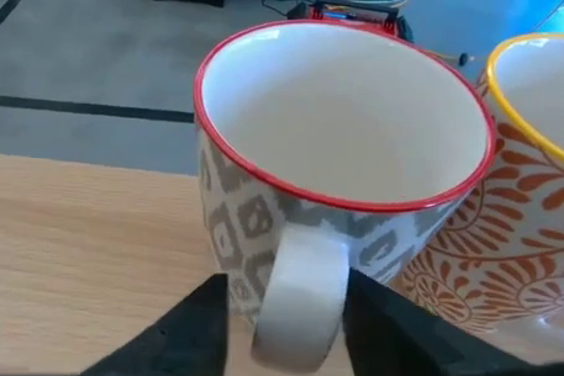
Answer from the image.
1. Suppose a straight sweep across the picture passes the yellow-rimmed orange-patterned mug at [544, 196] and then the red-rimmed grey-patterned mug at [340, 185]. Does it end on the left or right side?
Left
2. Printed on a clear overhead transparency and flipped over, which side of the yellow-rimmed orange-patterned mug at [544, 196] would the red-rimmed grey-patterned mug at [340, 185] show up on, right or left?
Right
